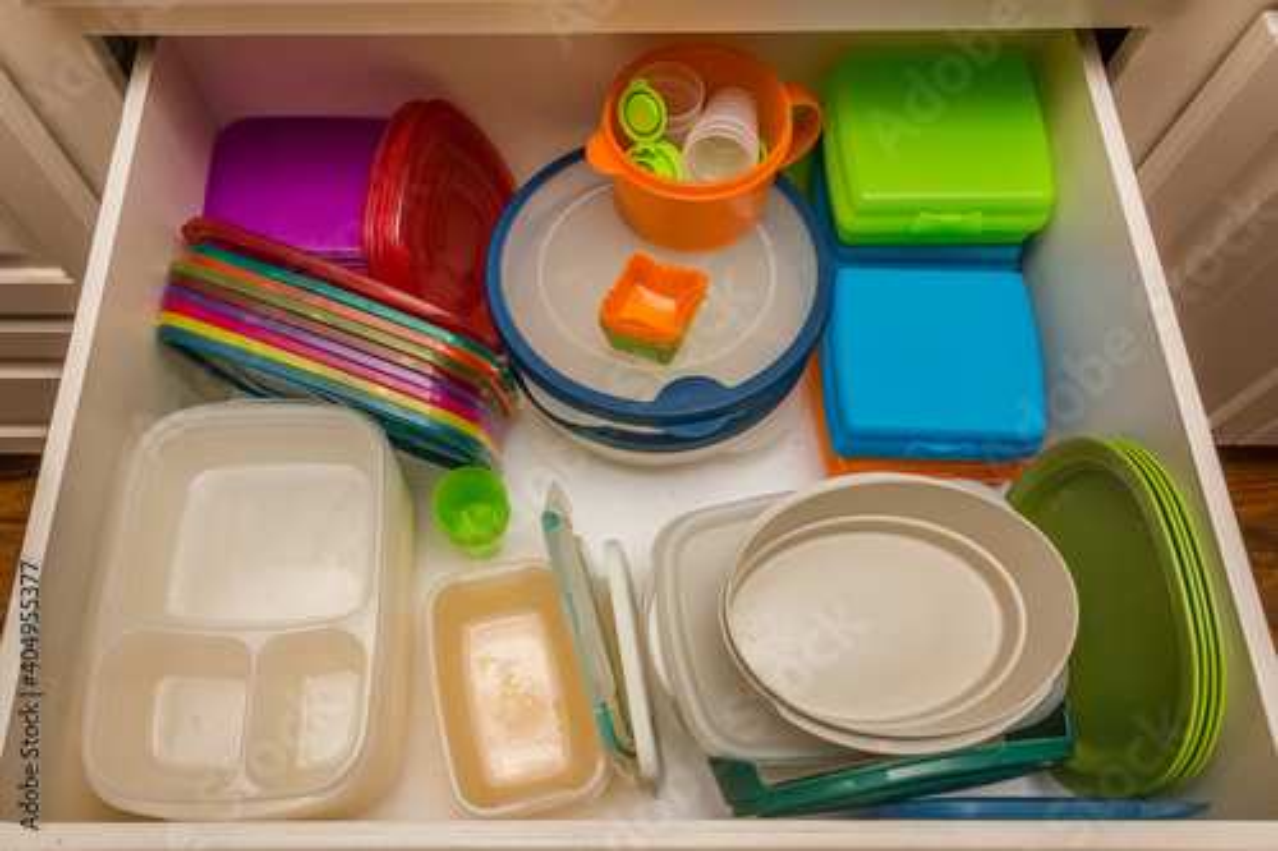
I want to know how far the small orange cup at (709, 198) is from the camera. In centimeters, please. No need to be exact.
67 cm
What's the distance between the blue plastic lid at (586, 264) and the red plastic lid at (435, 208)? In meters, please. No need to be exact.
0.10 m
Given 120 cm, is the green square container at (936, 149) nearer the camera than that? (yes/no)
yes
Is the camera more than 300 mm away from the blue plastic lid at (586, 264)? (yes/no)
yes
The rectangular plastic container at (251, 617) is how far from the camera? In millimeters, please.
665 mm
